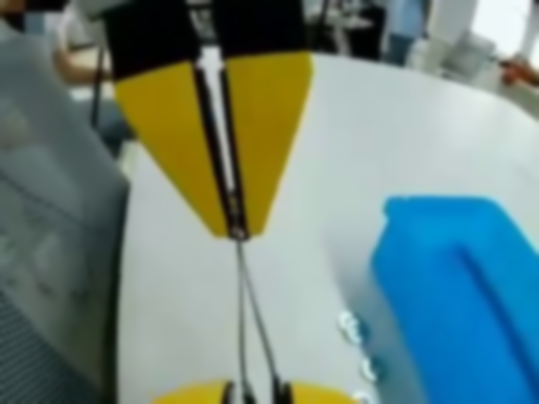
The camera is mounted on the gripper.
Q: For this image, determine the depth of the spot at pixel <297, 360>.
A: 16.2 cm.
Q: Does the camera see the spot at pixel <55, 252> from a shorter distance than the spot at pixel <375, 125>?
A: Yep.
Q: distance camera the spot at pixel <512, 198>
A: 34.2 cm.
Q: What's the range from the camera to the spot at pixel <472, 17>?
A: 281.7 cm.
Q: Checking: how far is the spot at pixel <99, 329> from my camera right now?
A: 17.4 cm.
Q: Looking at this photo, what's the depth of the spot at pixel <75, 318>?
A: 16.0 cm.
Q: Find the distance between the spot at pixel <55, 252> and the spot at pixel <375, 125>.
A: 39.9 cm.
